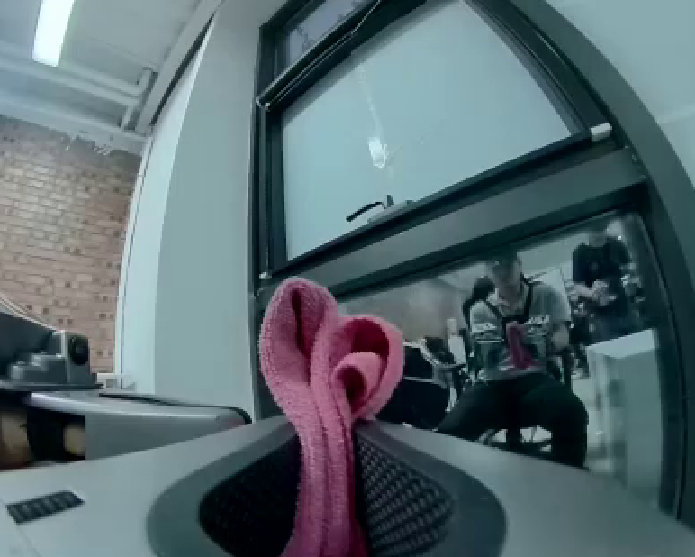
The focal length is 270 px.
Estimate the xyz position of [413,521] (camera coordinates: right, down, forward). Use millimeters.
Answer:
(20, 70, 62)

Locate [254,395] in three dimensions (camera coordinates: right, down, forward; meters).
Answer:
(-0.265, 0.335, 0.718)

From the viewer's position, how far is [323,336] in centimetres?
10.6

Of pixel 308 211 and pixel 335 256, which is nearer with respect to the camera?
pixel 335 256

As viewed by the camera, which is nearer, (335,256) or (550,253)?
(550,253)

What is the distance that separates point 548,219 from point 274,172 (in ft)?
2.845

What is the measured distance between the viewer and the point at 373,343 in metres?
0.108

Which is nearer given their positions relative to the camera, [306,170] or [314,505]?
[314,505]

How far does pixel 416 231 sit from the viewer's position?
51.6 cm

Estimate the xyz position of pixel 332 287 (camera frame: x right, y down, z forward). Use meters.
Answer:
(-0.036, 0.021, 0.636)

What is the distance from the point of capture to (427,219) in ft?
1.672

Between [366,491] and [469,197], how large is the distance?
1.603 ft

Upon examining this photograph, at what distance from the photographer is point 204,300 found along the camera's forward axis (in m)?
0.706

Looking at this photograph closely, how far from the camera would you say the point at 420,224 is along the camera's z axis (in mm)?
516

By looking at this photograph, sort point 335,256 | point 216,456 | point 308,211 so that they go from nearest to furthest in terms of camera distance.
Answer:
1. point 216,456
2. point 335,256
3. point 308,211

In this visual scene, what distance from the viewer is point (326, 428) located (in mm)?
91

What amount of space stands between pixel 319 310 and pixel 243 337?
0.730 meters

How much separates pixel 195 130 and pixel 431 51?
0.807 metres

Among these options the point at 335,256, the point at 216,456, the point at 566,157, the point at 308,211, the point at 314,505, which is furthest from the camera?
the point at 308,211

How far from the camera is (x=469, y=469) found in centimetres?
6.0

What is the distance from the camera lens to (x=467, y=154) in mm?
545

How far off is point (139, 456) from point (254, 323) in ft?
2.515
